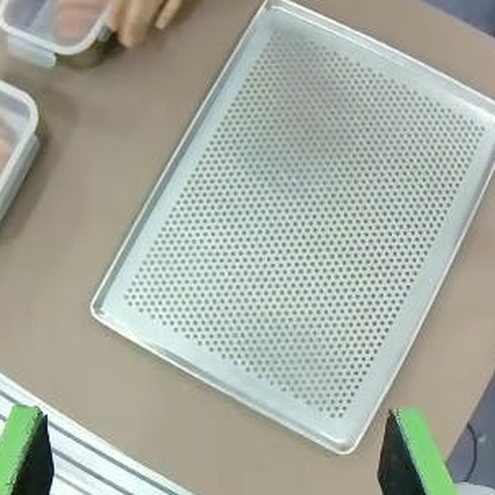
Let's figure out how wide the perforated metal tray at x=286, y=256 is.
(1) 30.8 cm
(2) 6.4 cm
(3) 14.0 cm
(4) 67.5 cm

1

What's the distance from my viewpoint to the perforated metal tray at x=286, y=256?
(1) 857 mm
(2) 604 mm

2

